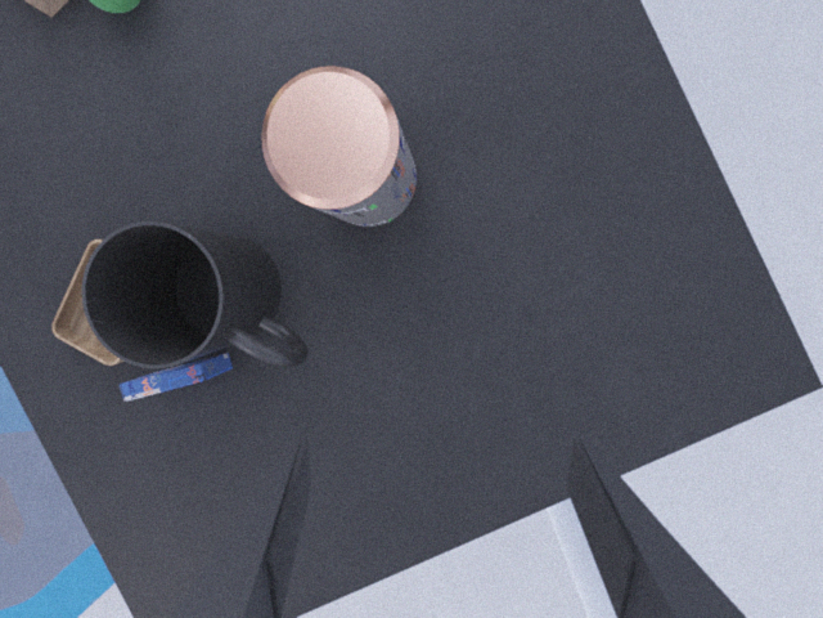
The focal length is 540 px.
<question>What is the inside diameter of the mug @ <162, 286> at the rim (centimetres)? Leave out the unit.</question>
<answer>7</answer>
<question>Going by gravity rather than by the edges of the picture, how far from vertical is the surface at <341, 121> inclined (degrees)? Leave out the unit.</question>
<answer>90</answer>
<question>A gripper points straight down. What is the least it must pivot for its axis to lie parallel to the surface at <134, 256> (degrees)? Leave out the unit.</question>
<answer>0</answer>
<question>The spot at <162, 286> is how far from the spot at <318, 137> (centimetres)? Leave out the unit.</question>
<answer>18</answer>
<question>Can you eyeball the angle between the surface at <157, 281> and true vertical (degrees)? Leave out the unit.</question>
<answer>1</answer>
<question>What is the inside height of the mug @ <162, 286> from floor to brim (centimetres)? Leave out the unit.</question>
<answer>9</answer>
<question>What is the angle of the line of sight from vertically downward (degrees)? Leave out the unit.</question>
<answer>6</answer>
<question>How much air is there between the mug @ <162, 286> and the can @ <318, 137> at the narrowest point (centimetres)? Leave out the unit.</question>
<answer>5</answer>
